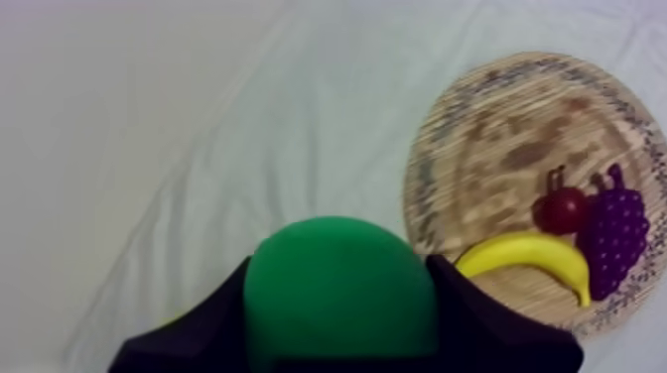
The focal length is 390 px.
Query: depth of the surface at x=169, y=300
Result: Estimated at 49 cm.
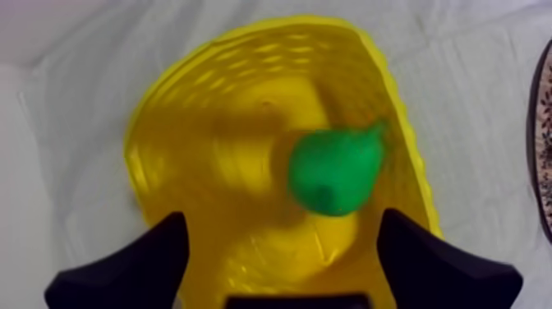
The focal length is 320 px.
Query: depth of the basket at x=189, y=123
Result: Estimated at 28 cm.
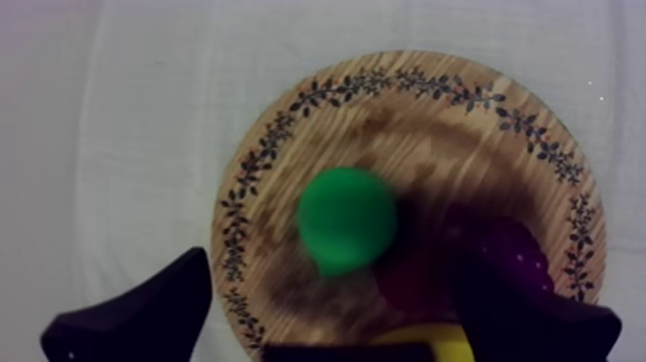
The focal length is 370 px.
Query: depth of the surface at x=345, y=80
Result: Estimated at 28 cm.
